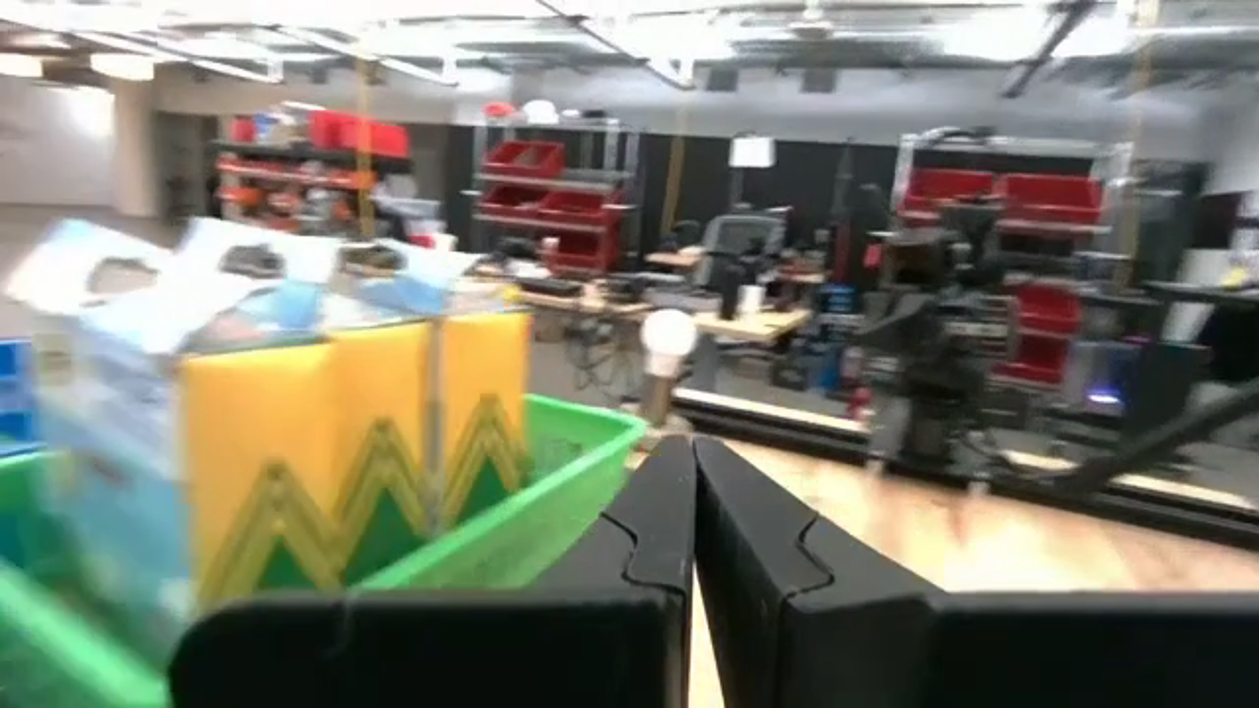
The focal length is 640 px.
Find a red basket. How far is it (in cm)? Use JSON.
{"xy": [522, 158], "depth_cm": 522.9}
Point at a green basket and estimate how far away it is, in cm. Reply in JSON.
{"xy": [532, 533], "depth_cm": 16.5}
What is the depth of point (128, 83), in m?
5.12
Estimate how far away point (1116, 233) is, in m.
3.78
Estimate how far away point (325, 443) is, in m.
0.12
